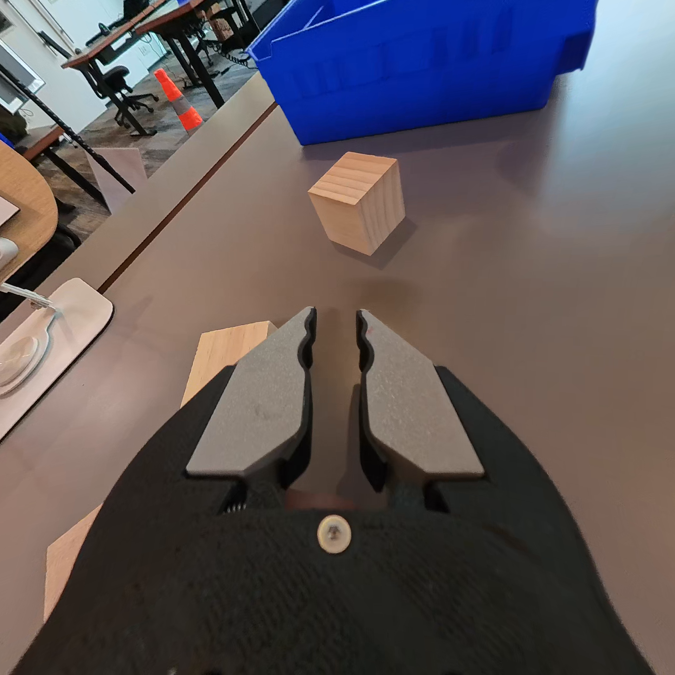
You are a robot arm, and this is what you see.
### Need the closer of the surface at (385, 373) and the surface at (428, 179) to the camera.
the surface at (385, 373)

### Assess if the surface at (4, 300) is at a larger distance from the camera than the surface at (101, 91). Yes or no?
no

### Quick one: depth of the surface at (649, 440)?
12.7 cm

